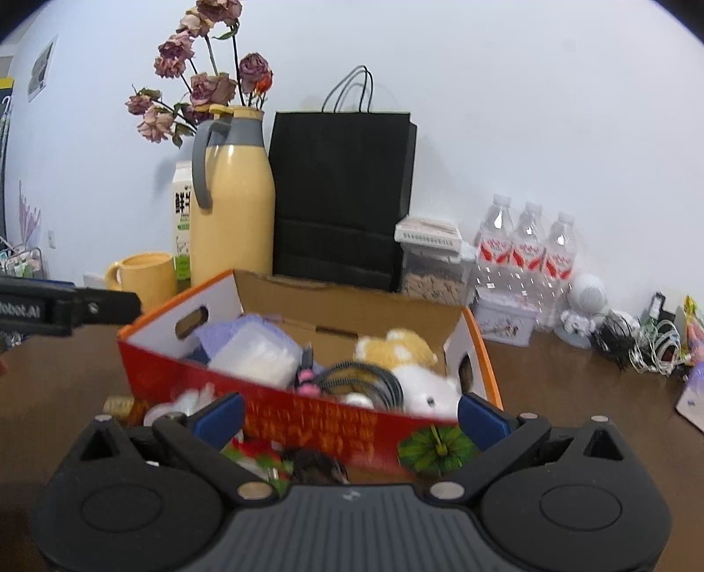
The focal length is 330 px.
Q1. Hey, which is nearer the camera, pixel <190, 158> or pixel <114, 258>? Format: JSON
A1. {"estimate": "pixel <190, 158>"}

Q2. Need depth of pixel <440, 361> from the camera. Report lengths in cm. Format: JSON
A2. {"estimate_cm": 40.5}

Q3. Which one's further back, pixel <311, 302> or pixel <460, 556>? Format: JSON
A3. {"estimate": "pixel <311, 302>"}

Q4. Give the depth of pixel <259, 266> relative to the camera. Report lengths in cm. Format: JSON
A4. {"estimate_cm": 48.2}

